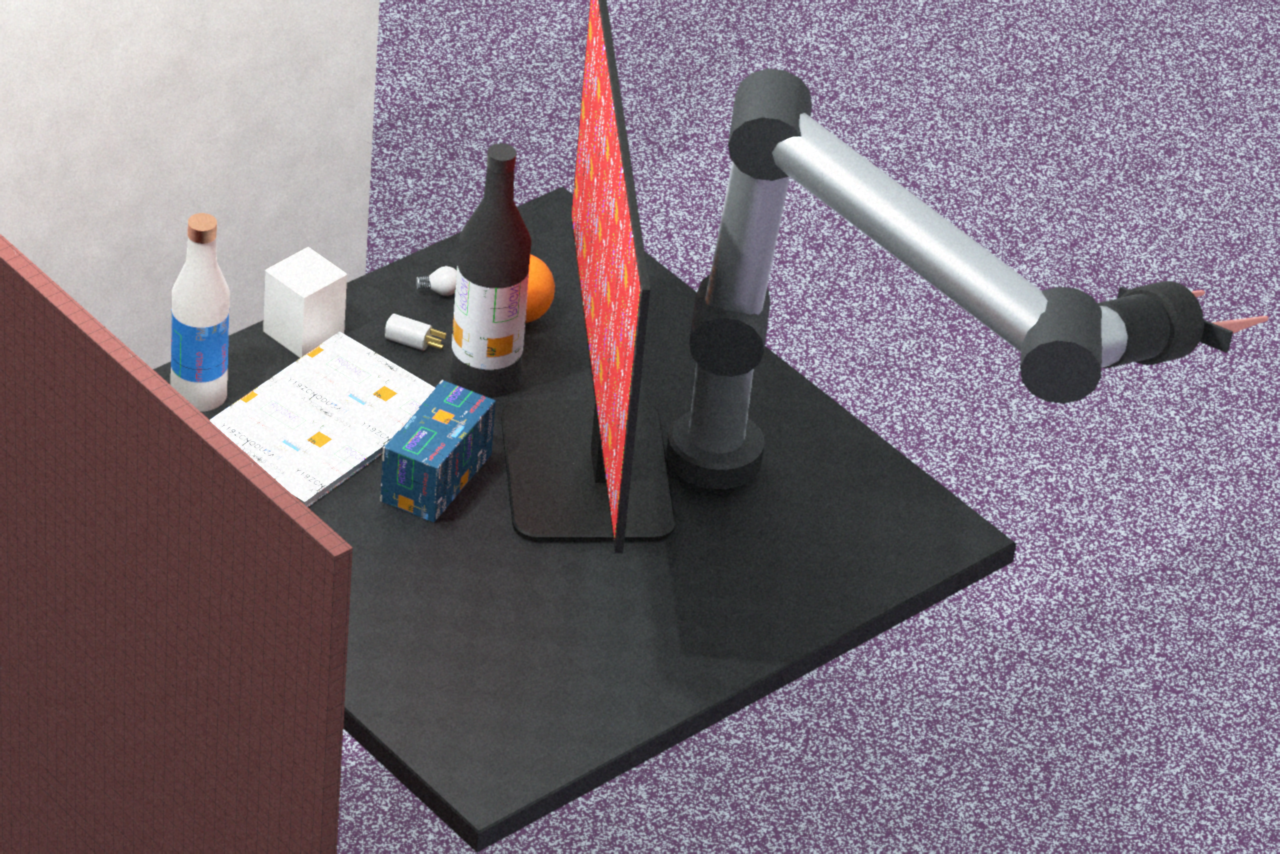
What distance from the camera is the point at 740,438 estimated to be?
475.7 centimetres

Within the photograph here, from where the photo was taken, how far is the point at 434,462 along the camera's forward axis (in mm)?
4645

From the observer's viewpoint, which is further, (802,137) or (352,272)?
(352,272)

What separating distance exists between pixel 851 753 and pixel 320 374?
1.172 metres

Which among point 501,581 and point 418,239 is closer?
point 501,581

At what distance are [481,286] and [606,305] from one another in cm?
24.4

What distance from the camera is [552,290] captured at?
4.927 m

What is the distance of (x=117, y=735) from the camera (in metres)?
4.411

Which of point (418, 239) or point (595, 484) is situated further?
point (418, 239)

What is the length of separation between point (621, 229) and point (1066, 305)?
442mm

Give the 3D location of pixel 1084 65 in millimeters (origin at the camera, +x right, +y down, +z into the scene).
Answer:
(680, -553, 6918)

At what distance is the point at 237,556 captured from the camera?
407.4 centimetres

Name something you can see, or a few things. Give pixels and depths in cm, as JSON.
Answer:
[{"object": "bulb", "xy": [439, 281], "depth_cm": 495.6}, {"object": "box", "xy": [437, 451], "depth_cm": 465.9}]

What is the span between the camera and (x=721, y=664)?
455.8cm

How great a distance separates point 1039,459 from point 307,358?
1618mm

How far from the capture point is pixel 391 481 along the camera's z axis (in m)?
4.681

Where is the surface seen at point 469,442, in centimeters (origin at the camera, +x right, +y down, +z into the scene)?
(-17.7, 1.6, 470.0)

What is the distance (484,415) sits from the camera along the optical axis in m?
4.713
